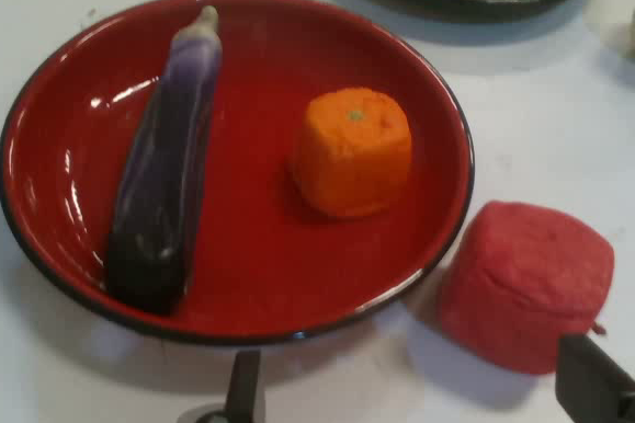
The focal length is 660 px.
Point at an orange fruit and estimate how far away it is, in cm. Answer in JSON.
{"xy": [351, 152], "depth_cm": 33.3}
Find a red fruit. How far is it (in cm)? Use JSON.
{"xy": [525, 286], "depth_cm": 27.6}
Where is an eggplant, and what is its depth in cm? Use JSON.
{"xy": [162, 174], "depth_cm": 33.1}
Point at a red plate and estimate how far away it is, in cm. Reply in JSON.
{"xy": [252, 283], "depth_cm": 34.0}
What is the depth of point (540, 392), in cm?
31.6
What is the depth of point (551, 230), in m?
0.29
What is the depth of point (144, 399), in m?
0.30
